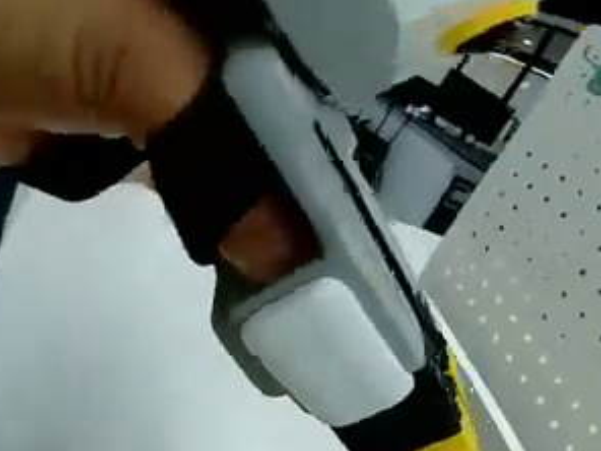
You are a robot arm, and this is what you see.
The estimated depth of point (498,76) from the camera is four thousand one hundred ninety-six millimetres.
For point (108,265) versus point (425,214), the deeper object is point (425,214).
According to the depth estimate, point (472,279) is four hundred seven millimetres from the camera.
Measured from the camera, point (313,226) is sixty-six millimetres away.
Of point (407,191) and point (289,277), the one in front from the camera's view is point (289,277).
